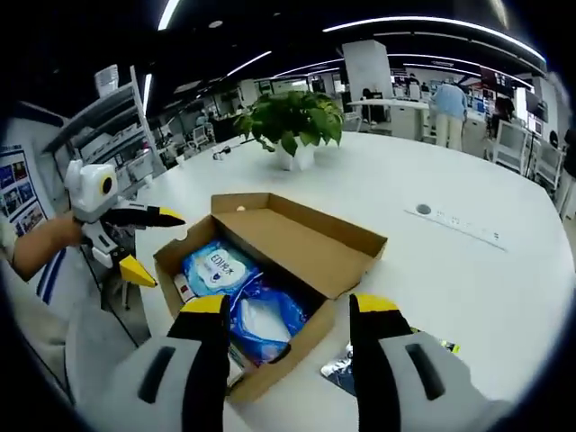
[request] The spot at pixel x=170, y=303 closer than 10 centimetres to the lens?
1. No
2. Yes
[reply] 1.
[request] is the spot at pixel x=159, y=113 closer than 300 centimetres to the camera
1. Yes
2. No
[reply] 2.
[request] Which of the spot at pixel x=419, y=88 and the spot at pixel x=259, y=325 is at the front, depth-wise?
1. the spot at pixel x=419, y=88
2. the spot at pixel x=259, y=325
[reply] 2.
[request] Roughly how far is the spot at pixel x=220, y=292 from the spot at pixel x=170, y=303 in the actual scene?
1. 13 centimetres
2. 8 centimetres
[reply] 2.
[request] Who's closer to the camera, the spot at pixel x=177, y=271 or the spot at pixel x=220, y=292?
1. the spot at pixel x=220, y=292
2. the spot at pixel x=177, y=271
[reply] 1.
